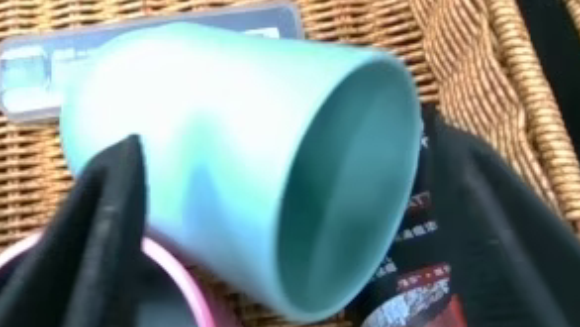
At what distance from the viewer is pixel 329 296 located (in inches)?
7.13

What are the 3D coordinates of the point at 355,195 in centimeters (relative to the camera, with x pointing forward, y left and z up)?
(20.3, -2.0, -1.0)

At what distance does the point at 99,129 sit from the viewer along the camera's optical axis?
174 millimetres

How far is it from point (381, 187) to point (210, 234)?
6.7 cm

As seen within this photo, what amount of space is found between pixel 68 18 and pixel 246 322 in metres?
0.151

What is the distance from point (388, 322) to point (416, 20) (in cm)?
13.9

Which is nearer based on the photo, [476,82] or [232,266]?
[232,266]

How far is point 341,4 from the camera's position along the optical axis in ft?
0.950

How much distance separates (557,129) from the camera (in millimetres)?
200

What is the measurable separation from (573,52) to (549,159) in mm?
109

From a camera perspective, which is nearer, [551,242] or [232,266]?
[551,242]

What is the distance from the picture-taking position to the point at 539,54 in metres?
0.287

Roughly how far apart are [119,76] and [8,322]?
0.104 metres

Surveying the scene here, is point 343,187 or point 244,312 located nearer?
point 343,187

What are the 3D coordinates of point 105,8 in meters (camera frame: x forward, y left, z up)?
(0.275, 0.081, 0.068)

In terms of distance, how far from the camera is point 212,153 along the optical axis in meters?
0.153

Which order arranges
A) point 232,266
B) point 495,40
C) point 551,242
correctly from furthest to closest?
point 495,40
point 232,266
point 551,242

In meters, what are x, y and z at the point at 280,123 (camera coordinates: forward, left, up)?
(0.146, 0.003, 0.009)

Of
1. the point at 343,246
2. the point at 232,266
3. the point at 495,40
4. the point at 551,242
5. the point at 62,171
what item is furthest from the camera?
the point at 62,171

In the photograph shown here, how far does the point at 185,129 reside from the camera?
15.8 centimetres

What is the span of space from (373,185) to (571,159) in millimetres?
58

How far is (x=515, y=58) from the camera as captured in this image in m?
0.211

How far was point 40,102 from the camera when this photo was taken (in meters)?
0.248
